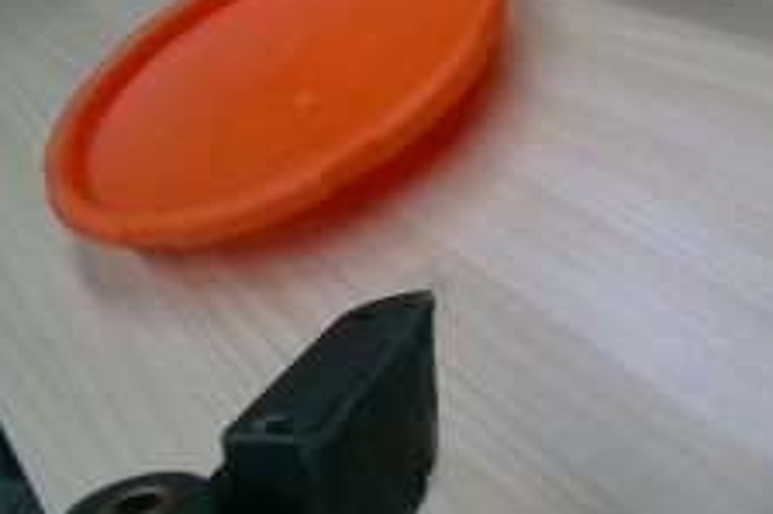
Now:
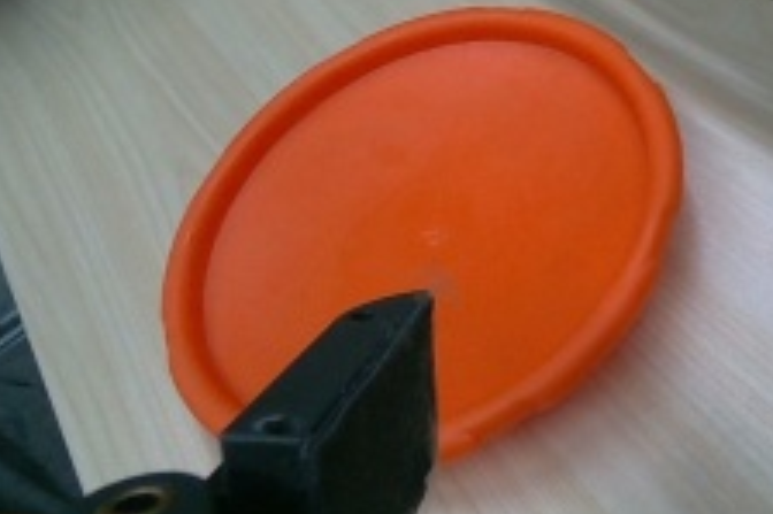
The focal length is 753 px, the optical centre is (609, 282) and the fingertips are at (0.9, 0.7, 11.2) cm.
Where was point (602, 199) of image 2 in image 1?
[444, 37]
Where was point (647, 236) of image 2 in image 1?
[471, 36]
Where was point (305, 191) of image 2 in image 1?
[181, 85]
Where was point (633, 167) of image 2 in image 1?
[469, 10]
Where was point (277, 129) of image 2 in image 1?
[152, 47]
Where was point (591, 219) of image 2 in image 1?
[435, 52]
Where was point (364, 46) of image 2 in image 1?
out of view
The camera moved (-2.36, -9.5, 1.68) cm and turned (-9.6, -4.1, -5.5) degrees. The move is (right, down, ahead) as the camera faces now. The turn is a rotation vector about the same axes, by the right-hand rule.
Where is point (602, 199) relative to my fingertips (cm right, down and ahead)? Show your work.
In image 1: (444, 37)
Lens distortion: small
Corrected for the turn = (444, 37) rotated by (9.6, 4.1, 5.5) degrees = (522, -121)
Disparity in y = -121 − 199 = -320 px
Pixels from centre = -121 − 282 = -403 px
Depth = (focal length × move down − pixels from centre × move ahead) ÷ disparity = (753 × (-9.5) − (-403) × 1.68) ÷ (-320) = (-7153.5 − (-677.04)) ÷ (-320) = -6476.46 ÷ (-320) = 20.2 cm
Right of the camera = (x − centre x) × depth ÷ focal length = (602 − 609) × 20.2 ÷ 753 = -0.2 cm
Down from the camera = (y − centre y) × depth ÷ focal length = (199 − 282) × 20.2 ÷ 753 = -2.2 cm
From the fingertips = (right, down, depth) − fingertips = (-0.2, -2.2, 20.2) − (0.9, 0.7, 11.2) = (-1.1, -2.9, 9.0) cm
Between the fingers? no
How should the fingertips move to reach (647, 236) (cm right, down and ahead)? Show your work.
In image 1: (471, 36)
Lens distortion: small
Corrected for the turn = (471, 36) rotated by (9.6, 4.1, 5.5) degrees = (550, -120)
Disparity in y = -120 − 236 = -356 px
Pixels from centre = -120 − 282 = -402 px
Depth = (focal length × move down − pixels from centre × move ahead) ÷ disparity = (753 × (-9.5) − (-402) × 1.68) ÷ (-356) = (-7153.5 − (-675.36)) ÷ (-356) = -6478.14 ÷ (-356) = 18.2 cm
Right of the camera = (x − centre x) × depth ÷ focal length = (647 − 609) × 18.2 ÷ 753 = 0.9 cm
Down from the camera = (y − centre y) × depth ÷ focal length = (236 − 282) × 18.2 ÷ 753 = -1.1 cm
From the fingertips = (right, down, depth) − fingertips = (0.9, -1.1, 18.2) − (0.9, 0.7, 11.2) = (0.0, -1.8, 7.0) cm
Between the fingers? no
